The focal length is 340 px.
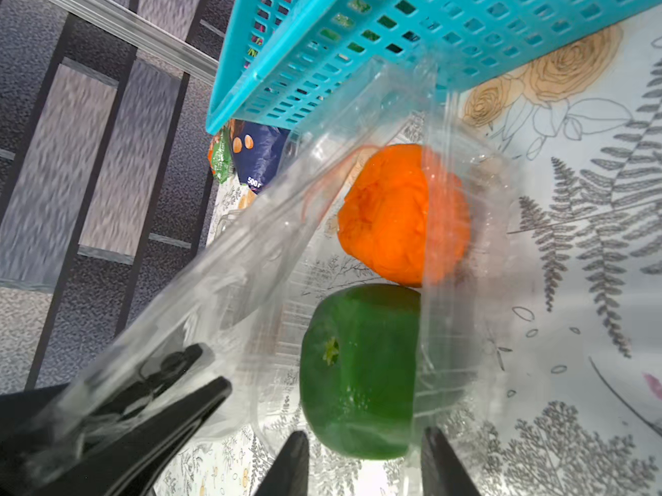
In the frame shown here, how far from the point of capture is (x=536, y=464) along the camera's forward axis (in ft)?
0.391

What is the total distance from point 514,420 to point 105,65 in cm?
78.6

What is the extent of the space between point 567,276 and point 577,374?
0.111ft

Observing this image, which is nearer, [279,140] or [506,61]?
[506,61]

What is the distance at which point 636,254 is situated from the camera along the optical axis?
108 millimetres

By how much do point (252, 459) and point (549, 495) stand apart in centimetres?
25.7

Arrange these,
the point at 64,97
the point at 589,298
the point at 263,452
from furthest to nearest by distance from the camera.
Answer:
the point at 64,97 > the point at 263,452 > the point at 589,298

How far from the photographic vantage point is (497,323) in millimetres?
145

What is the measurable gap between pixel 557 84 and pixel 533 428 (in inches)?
5.45

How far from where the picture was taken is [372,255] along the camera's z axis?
14.6cm

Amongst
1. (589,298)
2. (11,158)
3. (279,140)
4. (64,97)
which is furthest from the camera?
(64,97)

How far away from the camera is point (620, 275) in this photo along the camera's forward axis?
0.363ft

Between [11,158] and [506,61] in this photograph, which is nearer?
[506,61]

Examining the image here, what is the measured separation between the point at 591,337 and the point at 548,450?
4.2cm

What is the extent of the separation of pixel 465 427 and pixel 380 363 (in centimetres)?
5.3

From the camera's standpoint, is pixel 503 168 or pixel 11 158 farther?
pixel 11 158

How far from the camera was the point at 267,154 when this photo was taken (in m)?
0.367

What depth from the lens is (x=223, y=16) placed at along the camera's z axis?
632mm

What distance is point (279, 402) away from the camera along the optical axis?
285 mm

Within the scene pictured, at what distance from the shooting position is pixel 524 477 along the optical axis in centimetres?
12.1

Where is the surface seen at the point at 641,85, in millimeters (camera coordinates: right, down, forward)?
(117, -57, 119)

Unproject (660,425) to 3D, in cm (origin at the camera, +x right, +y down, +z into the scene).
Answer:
(10.0, 5.0, 9.4)

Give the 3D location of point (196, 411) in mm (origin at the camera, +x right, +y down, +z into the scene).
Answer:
(-46, 53, 123)
